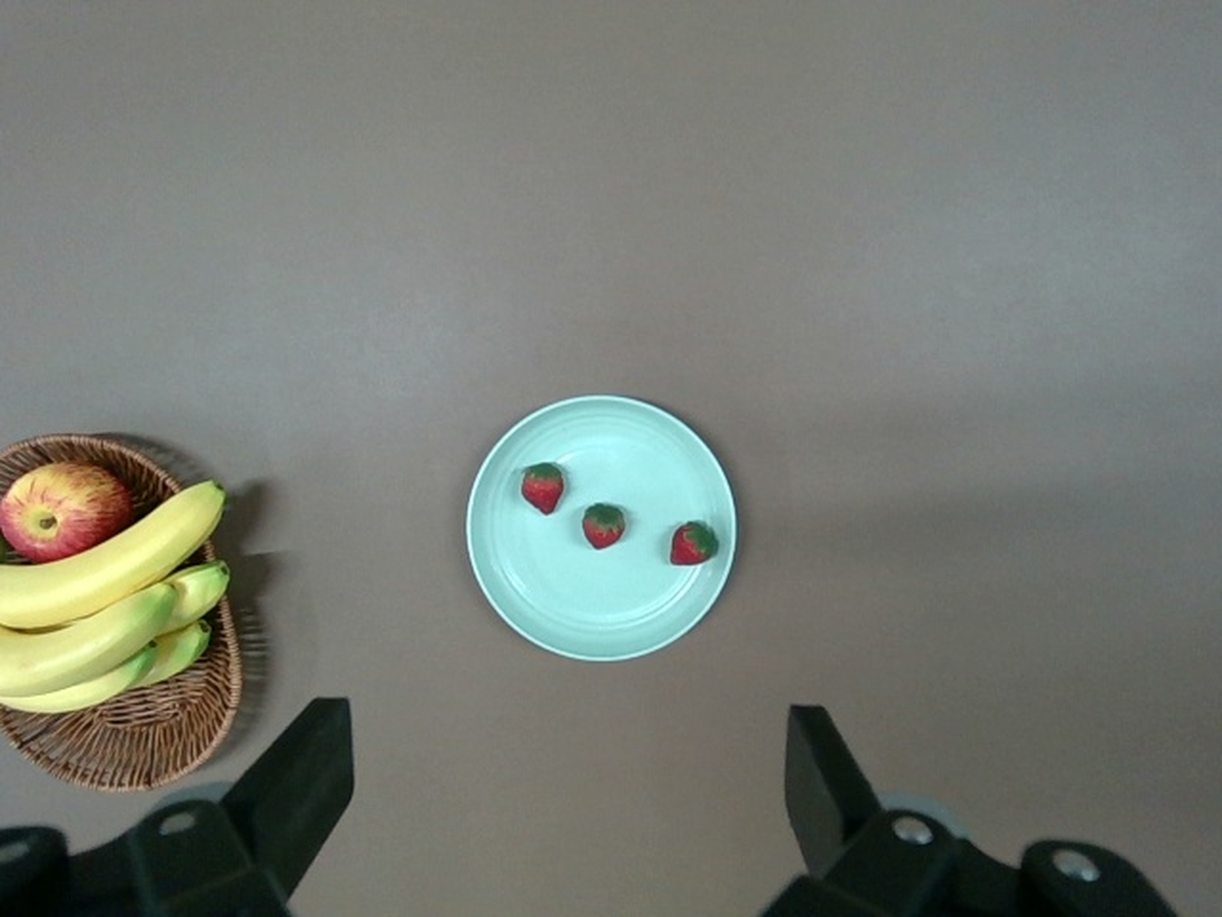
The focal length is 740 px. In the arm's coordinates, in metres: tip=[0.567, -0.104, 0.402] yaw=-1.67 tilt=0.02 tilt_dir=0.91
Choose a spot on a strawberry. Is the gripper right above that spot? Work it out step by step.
Strawberry: at (604, 520)
Going straight down, the gripper lands at: (612, 510)
Gap right in the image ≈ -0.006 m
Gap up in the image ≈ -0.007 m
Image right, in the arm's axes = (cos(yaw), sin(yaw)) = (cos(-1.67), sin(-1.67)) = (-0.099, -0.995)
Image up, in the arm's axes = (-sin(yaw), cos(yaw)) = (0.995, -0.099)
Move = gap right × image right + gap up × image up = -0.006 × (-0.099, -0.995) + (-0.007) × (0.995, -0.099) = (-0.006, 0.007) m
New position = tip + move = (0.567, -0.104) + (-0.006, 0.007) = (0.561, -0.097) m
Distance to move = √((-0.006)² + 0.007²) = 0.009 m
Lined up (within 0.02 m)? 0.009 < 0.02, so yes
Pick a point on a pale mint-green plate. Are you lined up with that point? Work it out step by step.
Pale mint-green plate: at (613, 602)
Going straight down, the gripper lands at: (612, 510)
Gap right in the image ≈ -0.001 m
Gap up in the image ≈ -0.074 m
Image right, in the arm's axes = (cos(yaw), sin(yaw)) = (cos(-1.67), sin(-1.67)) = (-0.099, -0.995)
Image up, in the arm's axes = (-sin(yaw), cos(yaw)) = (0.995, -0.099)
Move = gap right × image right + gap up × image up = -0.001 × (-0.099, -0.995) + (-0.074) × (0.995, -0.099) = (-0.074, 0.008) m
New position = tip + move = (0.567, -0.104) + (-0.074, 0.008) = (0.493, -0.096) m
Distance to move = √((-0.074)² + 0.008²) = 0.074 m
Lined up (within 0.02 m)? 0.074 ≥ 0.02, so no
